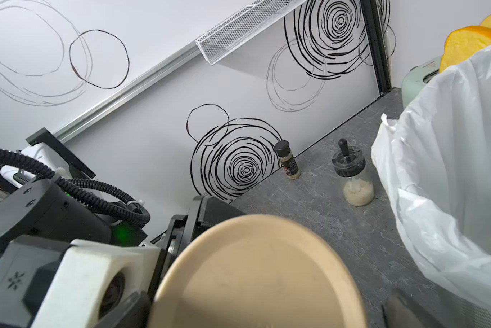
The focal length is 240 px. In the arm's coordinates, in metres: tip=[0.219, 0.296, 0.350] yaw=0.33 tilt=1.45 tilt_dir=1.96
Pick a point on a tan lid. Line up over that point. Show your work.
Tan lid: at (257, 311)
Spot straight below the gripper: (270, 301)
Error right in the image ≈ -0.002 m
Error up in the image ≈ -0.006 m
Image right, in the arm's axes = (cos(yaw), sin(yaw)) = (cos(0.33), sin(0.33)) = (0.946, 0.324)
Image up, in the arm's axes = (-sin(yaw), cos(yaw)) = (-0.324, 0.946)
Move = error right × image right + error up × image up = -0.002 × (0.946, 0.324) + (-0.006) × (-0.324, 0.946) = (0.000, -0.006) m
Goal = tip + move = (0.219, 0.296) + (0.000, -0.006) = (0.219, 0.290) m
Distance to move = √(0.000² + (-0.006)²) = 0.006 m
Lined up to begin with (within 0.02 m)? 0.006 < 0.02, so yes
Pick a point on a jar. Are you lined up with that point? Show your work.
Jar: at (348, 162)
Spot straight below the gripper: (270, 301)
Error right in the image ≈ 0.066 m
Error up in the image ≈ 0.342 m
Image right, in the arm's axes = (cos(yaw), sin(yaw)) = (cos(0.33), sin(0.33)) = (0.946, 0.324)
Image up, in the arm's axes = (-sin(yaw), cos(yaw)) = (-0.324, 0.946)
Move = error right × image right + error up × image up = 0.066 × (0.946, 0.324) + 0.342 × (-0.324, 0.946) = (-0.048, 0.345) m
Goal = tip + move = (0.219, 0.296) + (-0.048, 0.345) = (0.171, 0.641) m
Distance to move = √((-0.048)² + 0.345²) = 0.348 m
Lined up (within 0.02 m)? 0.348 ≥ 0.02, so no
